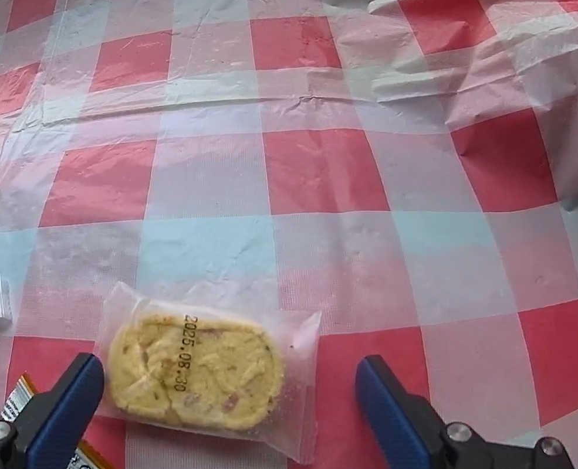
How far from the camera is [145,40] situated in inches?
8.62

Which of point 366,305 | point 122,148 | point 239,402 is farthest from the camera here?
point 122,148

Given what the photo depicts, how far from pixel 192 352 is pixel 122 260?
0.06m

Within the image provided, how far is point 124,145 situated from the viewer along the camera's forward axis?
0.18 metres

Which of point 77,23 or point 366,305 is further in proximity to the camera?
point 77,23

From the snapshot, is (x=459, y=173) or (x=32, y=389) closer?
(x=32, y=389)

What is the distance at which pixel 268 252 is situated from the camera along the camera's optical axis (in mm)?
148

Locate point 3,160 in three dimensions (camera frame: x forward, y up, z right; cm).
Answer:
(16.8, 5.0, -17.1)

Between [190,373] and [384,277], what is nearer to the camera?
[190,373]

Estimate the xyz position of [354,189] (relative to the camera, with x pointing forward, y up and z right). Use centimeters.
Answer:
(16.9, 2.1, 3.1)

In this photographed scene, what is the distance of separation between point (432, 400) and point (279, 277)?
3.06 inches

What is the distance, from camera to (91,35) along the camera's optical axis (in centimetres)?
22.0

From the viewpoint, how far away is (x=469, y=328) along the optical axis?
0.447 ft

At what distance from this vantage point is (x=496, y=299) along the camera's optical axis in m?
0.14

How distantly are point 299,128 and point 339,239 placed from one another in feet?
0.23

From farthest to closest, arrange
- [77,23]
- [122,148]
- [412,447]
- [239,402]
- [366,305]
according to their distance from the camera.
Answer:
1. [77,23]
2. [122,148]
3. [366,305]
4. [239,402]
5. [412,447]

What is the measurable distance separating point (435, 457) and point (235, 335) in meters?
0.07

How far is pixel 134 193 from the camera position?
15.9cm

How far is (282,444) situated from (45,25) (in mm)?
345

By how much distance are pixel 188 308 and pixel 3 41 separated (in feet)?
1.03

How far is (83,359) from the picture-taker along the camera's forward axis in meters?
0.09

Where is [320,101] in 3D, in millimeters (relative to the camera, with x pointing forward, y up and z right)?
(201, 77, 20)

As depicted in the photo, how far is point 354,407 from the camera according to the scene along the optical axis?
0.12 metres
